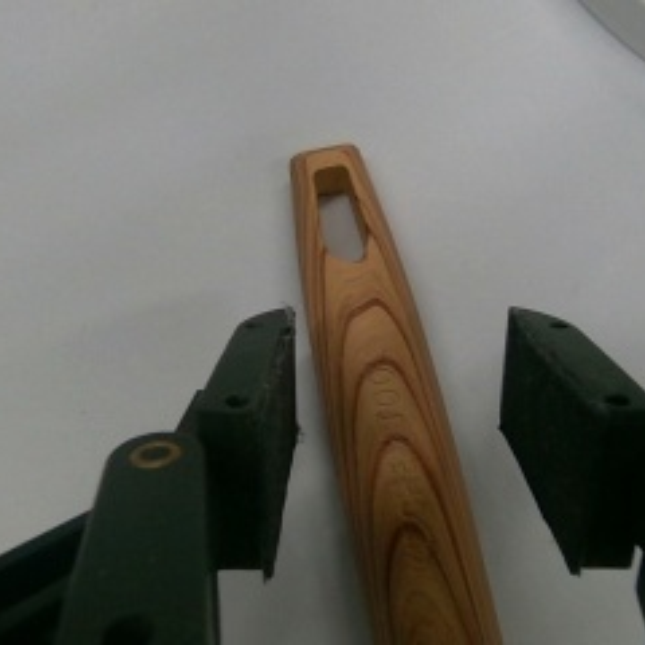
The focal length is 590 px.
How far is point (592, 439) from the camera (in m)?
0.069
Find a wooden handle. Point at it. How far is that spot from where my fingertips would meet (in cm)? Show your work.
Where the fingertips would meet: at (391, 361), depth: about 11.4 cm
Wooden handle: at (391, 436), depth: about 10.8 cm
Ahead = object depth - fingertip depth = 10.8 - 11.4 = -0.6 cm
Right of the fingertips: about 0.0 cm
Down from the fingertips: about 1.4 cm
Distance = sqrt(ahead^2 + right^2 + down^2) = sqrt((-0.6)^2 + 0.0^2 + 1.4^2) = 1.5 cm
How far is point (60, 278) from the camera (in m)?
0.130
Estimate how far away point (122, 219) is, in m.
0.133
